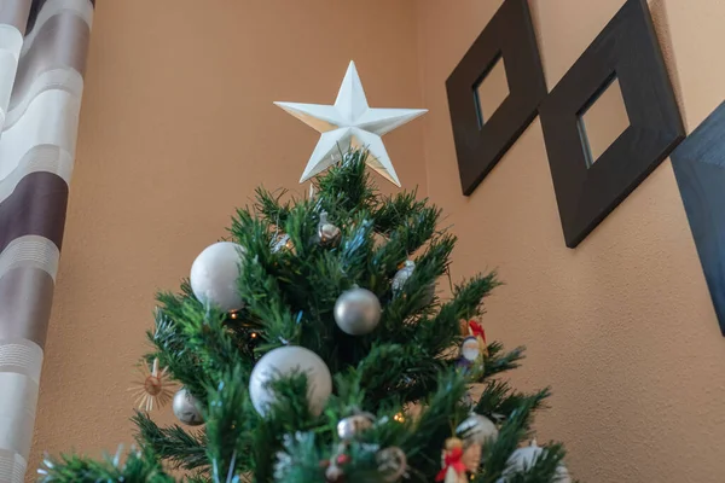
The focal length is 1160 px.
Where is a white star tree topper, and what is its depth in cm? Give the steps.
Location: (351, 127)
Edges: (274, 103), (427, 111)
Apparent span = sqrt((427 - 274)**2 + (111 - 103)**2) = 153 px
Real span ~ 23.4 cm
Distance from the camera = focal length * real span / apparent span = 1160 * 23.4 / 153 = 177.4 cm
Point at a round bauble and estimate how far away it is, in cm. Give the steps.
Location: (286, 367)
Edges: (249, 378), (331, 376)
Apparent span = sqrt((331 - 249)**2 + (378 - 376)**2) = 82 px
Real span ~ 9.2 cm
Distance from the camera = focal length * real span / apparent span = 1160 * 9.2 / 82 = 130.1 cm
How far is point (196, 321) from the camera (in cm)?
137.4
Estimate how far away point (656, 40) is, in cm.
180.2
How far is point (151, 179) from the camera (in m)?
2.14
